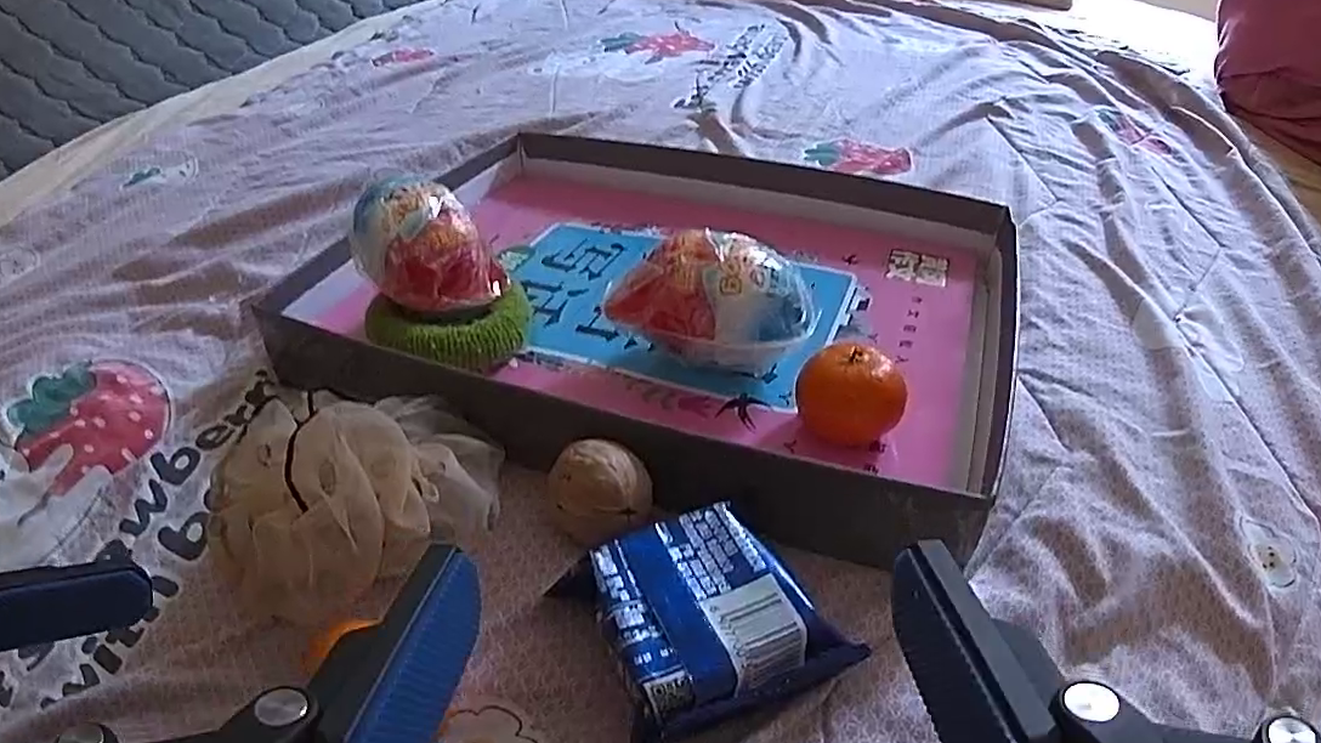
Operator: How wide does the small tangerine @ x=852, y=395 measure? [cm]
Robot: 3.7 centimetres.
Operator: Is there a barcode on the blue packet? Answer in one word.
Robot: Yes
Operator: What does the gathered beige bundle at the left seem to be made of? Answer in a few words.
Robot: Thin, sheer fabric
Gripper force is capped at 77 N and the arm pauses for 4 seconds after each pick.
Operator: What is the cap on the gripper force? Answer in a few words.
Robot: 77 N
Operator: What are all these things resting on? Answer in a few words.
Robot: A bed with a strawberry-print cover
